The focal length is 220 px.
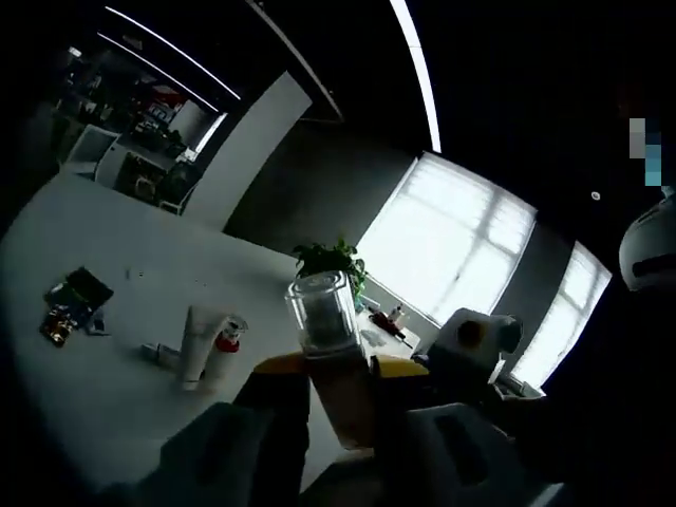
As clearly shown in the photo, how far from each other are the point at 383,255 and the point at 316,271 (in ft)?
5.531

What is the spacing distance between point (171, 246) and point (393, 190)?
8.354 feet

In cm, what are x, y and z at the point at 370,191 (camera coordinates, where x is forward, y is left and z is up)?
(282.6, -36.8, 81.3)

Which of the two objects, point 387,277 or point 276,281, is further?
point 387,277

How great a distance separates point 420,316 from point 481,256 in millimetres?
959

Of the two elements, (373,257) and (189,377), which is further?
(373,257)

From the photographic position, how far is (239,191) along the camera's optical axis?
2.752m

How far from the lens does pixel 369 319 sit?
1.444 metres

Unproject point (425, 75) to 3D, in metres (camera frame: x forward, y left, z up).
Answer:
(1.265, -0.666, 1.430)

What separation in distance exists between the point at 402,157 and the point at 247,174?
6.950 feet

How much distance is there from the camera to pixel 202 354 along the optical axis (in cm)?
25.7

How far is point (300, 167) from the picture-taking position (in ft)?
11.174

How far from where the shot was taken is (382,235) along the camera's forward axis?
2701 mm

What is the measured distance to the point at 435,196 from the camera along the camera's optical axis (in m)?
2.508

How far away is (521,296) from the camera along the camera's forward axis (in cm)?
179.8

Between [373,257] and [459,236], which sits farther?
[373,257]

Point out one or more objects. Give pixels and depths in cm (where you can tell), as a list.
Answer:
- red-capped bottle [224,343]: 28.4 cm
- white tube [195,340]: 24.3 cm
- potted plant [333,259]: 110.4 cm
- white table [116,412]

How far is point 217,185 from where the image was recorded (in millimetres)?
2441
